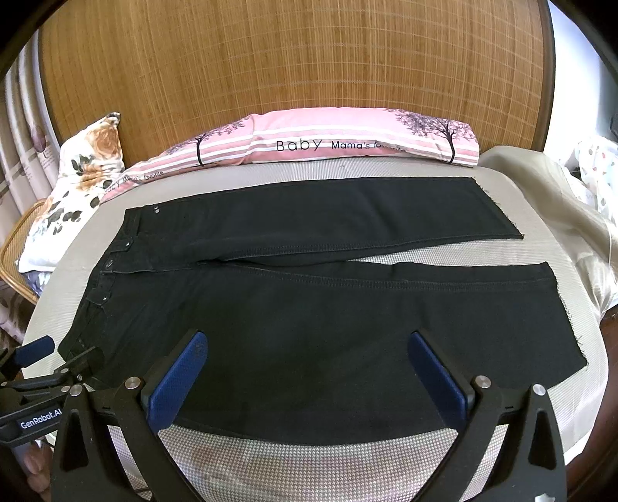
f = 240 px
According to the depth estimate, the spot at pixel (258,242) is 12.2 inches from the camera.
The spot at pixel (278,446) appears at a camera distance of 6.3 inches.
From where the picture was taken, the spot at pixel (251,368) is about 8.3 inches away.
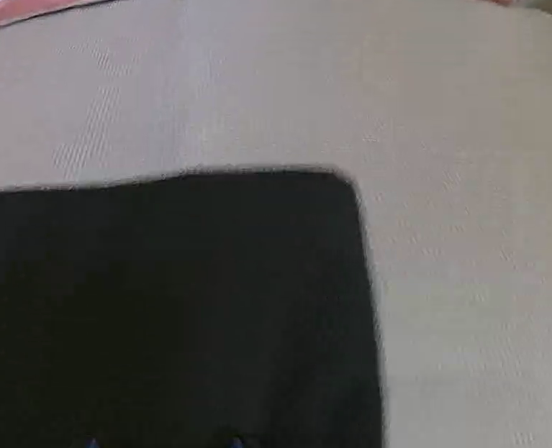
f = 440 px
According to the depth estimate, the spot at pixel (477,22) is 13.7 inches from the camera.
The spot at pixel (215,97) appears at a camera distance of 9.8 inches.
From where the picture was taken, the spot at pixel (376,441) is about 4.9 inches away.
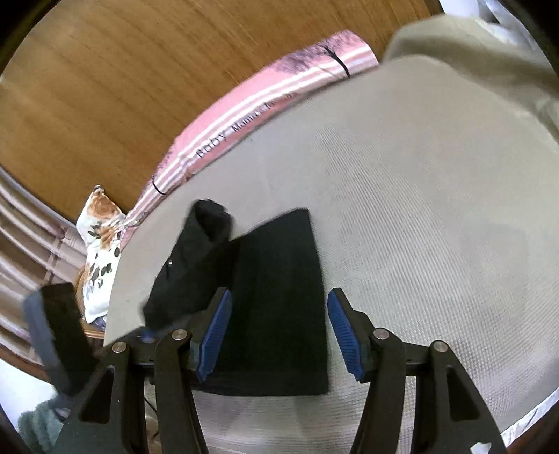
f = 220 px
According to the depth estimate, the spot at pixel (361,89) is 12.9 inches from the camera.
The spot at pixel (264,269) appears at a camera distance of 9.9 inches.
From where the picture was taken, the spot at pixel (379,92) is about 11.6 inches away.
